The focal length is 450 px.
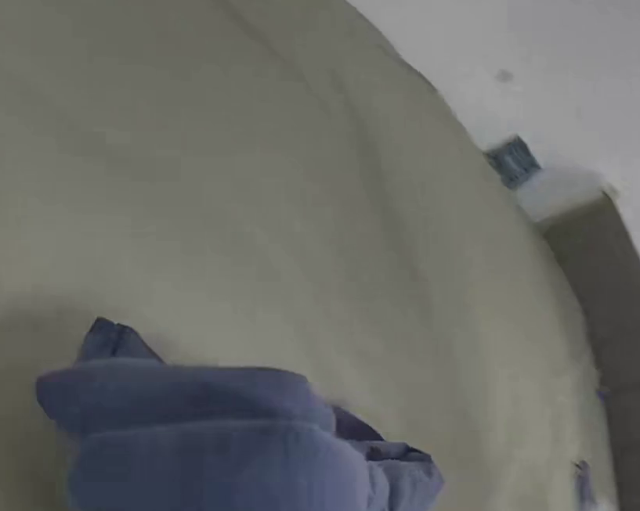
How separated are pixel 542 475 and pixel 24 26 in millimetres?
687

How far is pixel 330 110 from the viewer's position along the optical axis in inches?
16.28

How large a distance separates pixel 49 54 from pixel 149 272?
0.135 metres

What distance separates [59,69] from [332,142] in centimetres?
22.8

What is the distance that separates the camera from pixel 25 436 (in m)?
0.111

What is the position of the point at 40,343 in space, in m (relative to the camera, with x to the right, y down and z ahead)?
(-0.095, 0.026, 0.129)

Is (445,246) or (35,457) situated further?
(445,246)

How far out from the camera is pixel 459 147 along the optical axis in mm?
879

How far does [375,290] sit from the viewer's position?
0.313 metres

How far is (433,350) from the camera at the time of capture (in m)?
0.351

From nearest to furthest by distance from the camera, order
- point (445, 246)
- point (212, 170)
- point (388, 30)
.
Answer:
point (212, 170), point (445, 246), point (388, 30)

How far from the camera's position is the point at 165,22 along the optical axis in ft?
0.930

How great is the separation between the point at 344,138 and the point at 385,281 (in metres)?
0.146

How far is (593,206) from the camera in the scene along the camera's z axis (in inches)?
56.14

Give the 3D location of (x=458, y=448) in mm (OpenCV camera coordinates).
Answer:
(117, 147, 327)

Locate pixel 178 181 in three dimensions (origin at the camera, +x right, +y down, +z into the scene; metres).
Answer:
(-0.068, -0.039, 0.215)

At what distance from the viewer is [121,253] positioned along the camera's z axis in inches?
6.73

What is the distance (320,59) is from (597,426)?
1.046 meters

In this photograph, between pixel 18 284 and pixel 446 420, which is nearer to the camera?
pixel 18 284

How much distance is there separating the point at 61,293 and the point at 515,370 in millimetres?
539

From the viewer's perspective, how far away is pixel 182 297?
0.604 feet

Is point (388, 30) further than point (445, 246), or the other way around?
point (388, 30)

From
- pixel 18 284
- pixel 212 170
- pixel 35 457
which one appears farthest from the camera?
pixel 212 170
